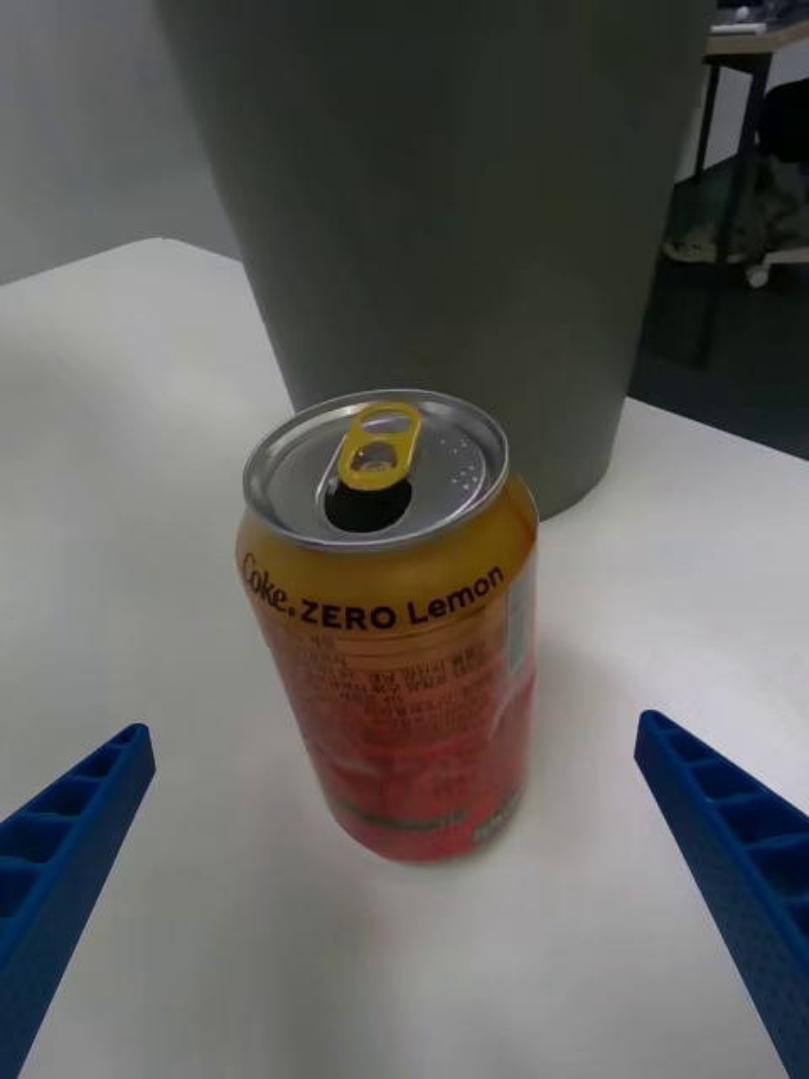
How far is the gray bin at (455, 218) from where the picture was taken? 209 millimeters
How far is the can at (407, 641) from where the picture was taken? 126 millimeters
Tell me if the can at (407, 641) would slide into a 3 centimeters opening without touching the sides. no
